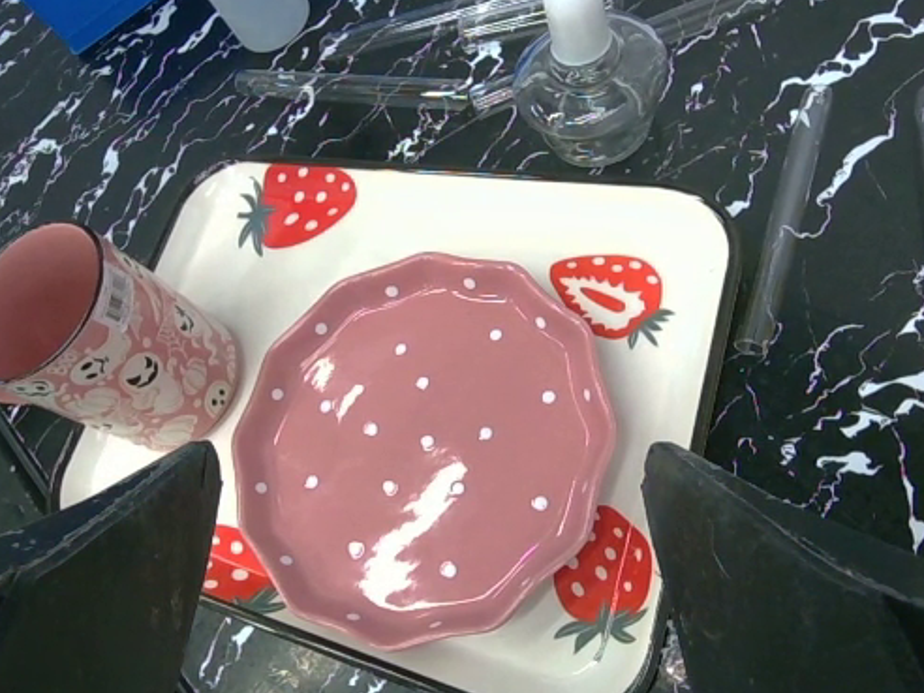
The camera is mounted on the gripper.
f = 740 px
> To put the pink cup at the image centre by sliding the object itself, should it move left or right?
right
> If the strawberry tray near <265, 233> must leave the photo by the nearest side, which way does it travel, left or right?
left
